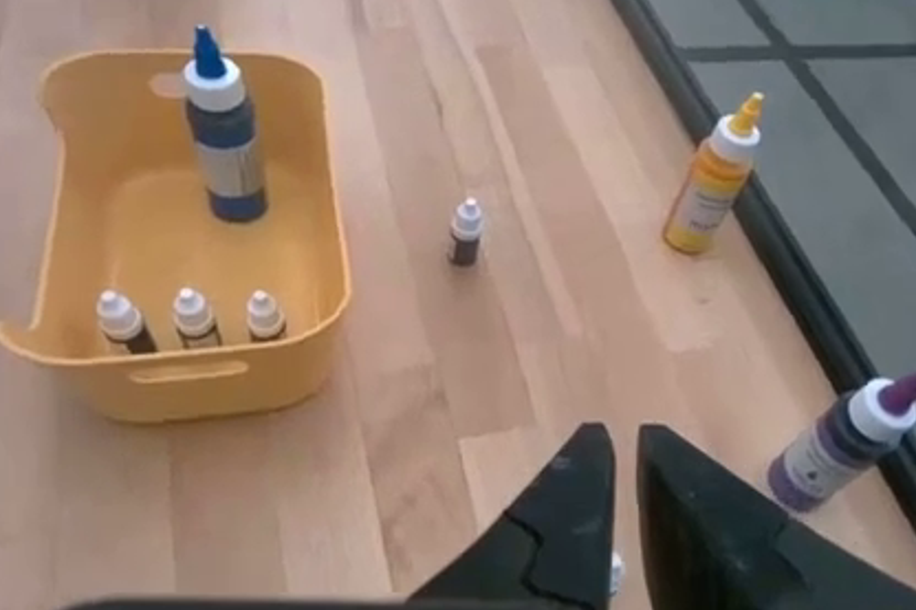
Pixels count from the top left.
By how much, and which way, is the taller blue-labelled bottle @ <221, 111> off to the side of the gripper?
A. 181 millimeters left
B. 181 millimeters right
A
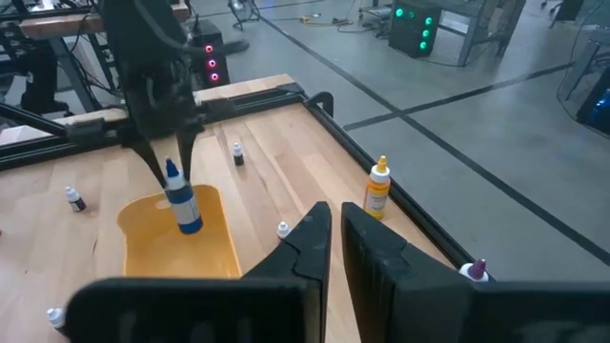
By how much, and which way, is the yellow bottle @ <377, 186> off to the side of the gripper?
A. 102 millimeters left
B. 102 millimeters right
B
